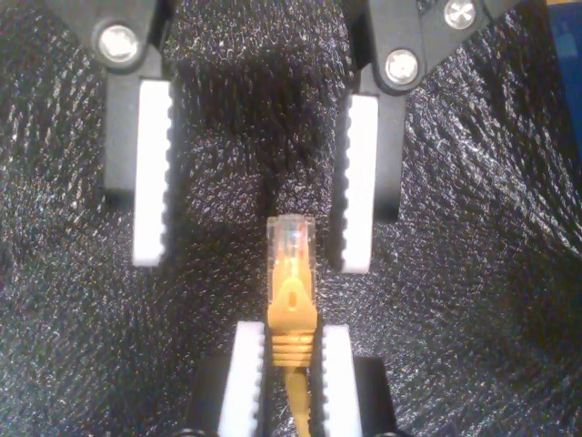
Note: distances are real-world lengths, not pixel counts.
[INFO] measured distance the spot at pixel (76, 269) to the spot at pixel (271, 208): 156mm.
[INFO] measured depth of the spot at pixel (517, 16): 487mm.
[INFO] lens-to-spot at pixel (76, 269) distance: 427mm.
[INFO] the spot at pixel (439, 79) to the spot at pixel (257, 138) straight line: 162mm.
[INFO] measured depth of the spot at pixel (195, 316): 424mm.
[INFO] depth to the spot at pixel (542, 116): 474mm.
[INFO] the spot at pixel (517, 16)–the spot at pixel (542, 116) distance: 92mm.
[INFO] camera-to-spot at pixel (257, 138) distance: 453mm.
